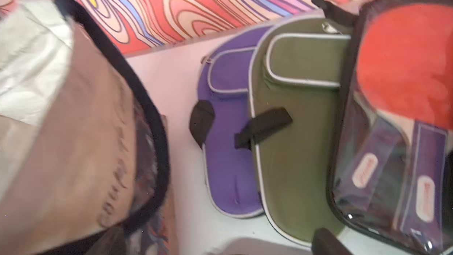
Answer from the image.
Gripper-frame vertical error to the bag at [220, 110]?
Down by 9 cm.
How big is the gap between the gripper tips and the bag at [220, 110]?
Approximately 28 cm.
